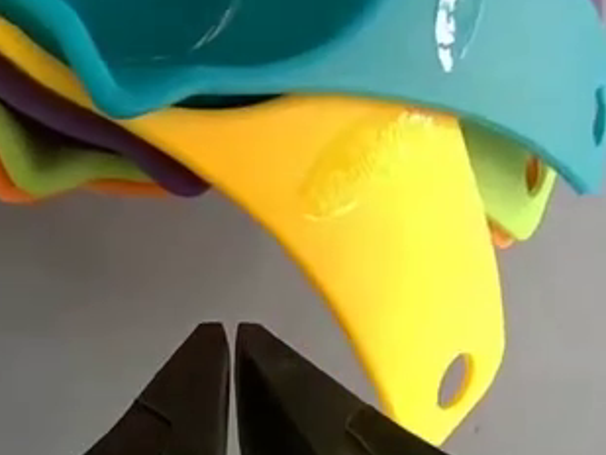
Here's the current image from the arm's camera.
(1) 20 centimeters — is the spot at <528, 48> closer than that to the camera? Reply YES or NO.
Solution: YES
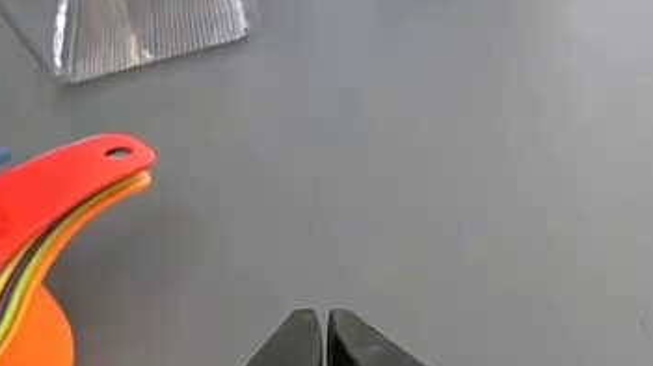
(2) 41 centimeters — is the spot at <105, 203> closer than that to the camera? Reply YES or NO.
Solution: YES
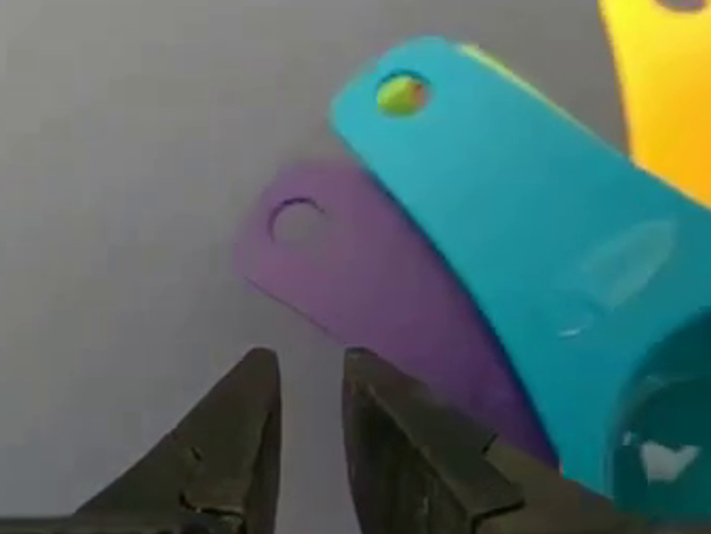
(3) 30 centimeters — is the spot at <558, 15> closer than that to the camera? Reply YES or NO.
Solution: YES
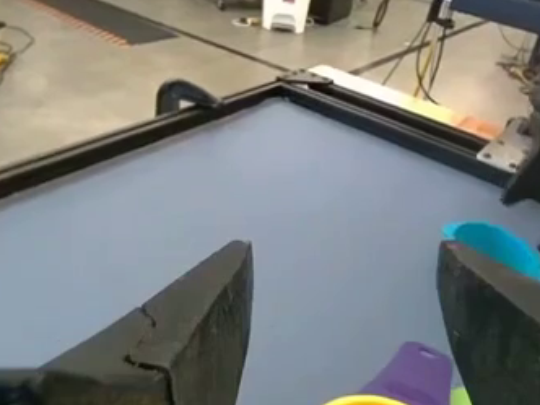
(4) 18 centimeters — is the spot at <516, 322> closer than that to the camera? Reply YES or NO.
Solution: YES
